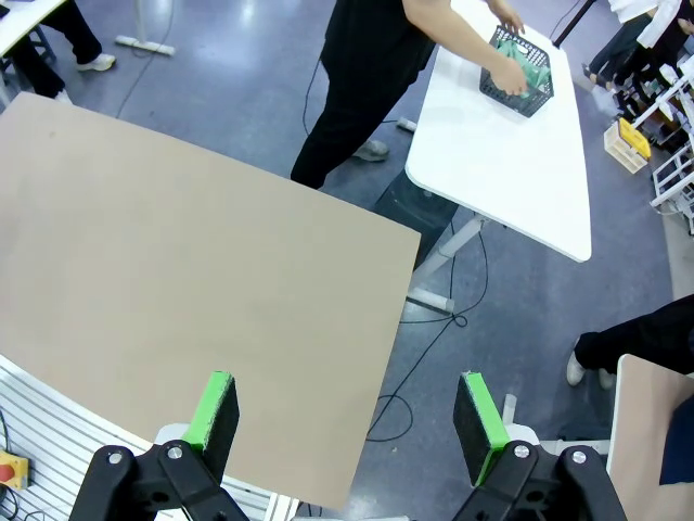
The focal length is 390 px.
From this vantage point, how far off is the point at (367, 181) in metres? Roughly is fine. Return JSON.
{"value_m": 2.0}

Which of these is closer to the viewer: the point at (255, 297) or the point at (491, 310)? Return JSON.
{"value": "point at (255, 297)"}

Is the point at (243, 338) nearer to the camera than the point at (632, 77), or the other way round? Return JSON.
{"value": "point at (243, 338)"}

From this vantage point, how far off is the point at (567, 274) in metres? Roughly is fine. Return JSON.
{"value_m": 2.1}

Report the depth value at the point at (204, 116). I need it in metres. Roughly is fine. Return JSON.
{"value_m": 1.9}

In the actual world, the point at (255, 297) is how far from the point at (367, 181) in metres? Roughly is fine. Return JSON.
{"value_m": 1.4}

